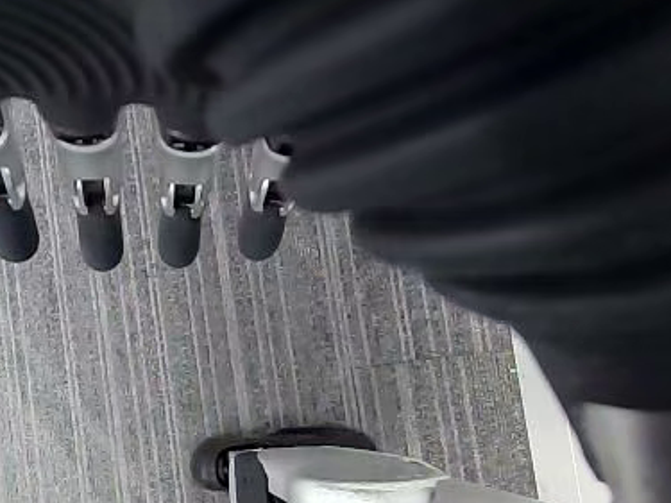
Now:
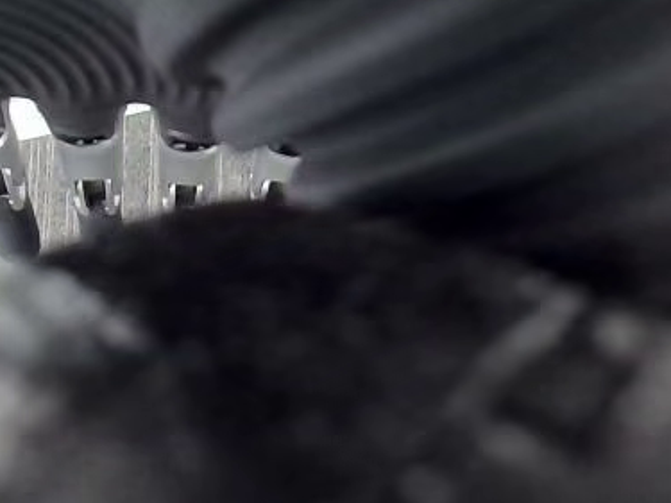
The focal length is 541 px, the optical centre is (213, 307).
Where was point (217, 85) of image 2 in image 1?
on the gripper
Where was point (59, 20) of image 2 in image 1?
on the gripper
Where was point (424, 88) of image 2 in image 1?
on the gripper
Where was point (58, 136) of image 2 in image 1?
on the gripper
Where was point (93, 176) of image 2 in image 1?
on the gripper
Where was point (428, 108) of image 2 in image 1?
on the gripper
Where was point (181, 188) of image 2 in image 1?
on the gripper
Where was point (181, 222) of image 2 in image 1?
on the gripper
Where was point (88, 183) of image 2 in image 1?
on the gripper
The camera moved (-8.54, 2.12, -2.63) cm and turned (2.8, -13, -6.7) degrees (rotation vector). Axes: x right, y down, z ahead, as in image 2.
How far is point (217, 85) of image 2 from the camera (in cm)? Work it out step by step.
Same point in image 1: it moves with the camera, so can't triangulate
Depth by eye ≈ 7.4 cm
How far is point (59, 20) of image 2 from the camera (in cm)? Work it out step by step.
Same point in image 1: it moves with the camera, so can't triangulate
Depth by eye ≈ 7.5 cm
